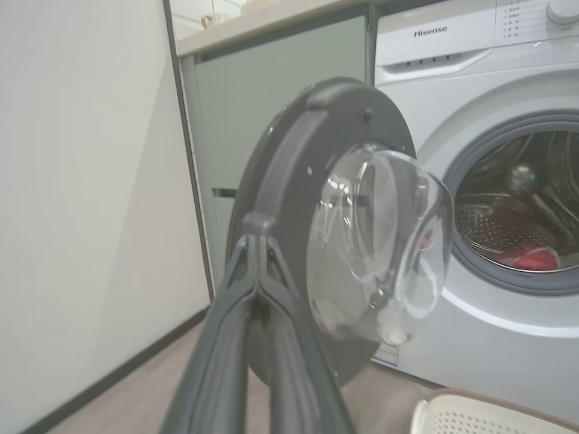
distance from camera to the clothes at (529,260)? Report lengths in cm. 59.9
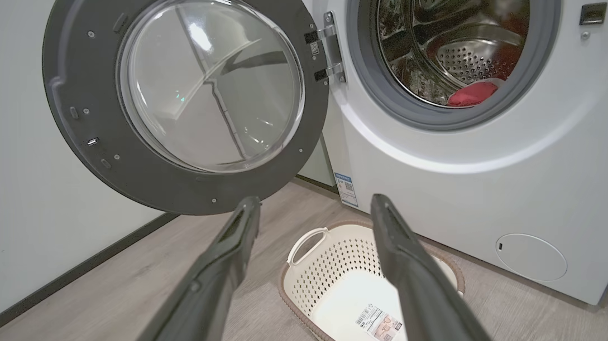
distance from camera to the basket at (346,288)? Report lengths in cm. 63.5
